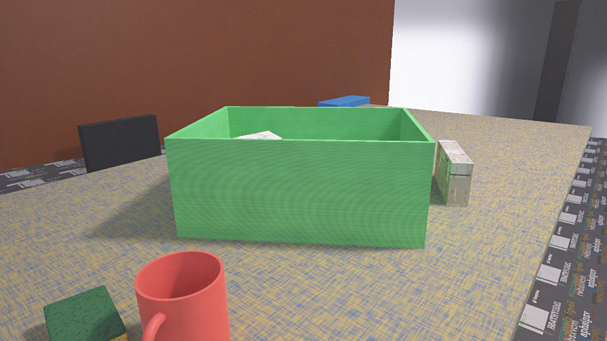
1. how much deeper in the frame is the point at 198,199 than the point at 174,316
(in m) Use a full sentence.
Along the depth axis, the point at 198,199 lies beyond the point at 174,316 by 0.256 metres.
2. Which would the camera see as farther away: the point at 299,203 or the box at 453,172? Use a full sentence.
Seen from the camera, of the point at 299,203 and the box at 453,172 the further one is the box at 453,172.
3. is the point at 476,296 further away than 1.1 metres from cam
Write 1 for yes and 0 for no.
0
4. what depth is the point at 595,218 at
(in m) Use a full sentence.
In camera coordinates, the point at 595,218 has a depth of 2.159 metres.
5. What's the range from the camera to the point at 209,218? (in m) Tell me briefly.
The point at 209,218 sits 0.599 metres from the camera.
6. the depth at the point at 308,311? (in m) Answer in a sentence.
The camera's distance to the point at 308,311 comes out to 0.443 metres.
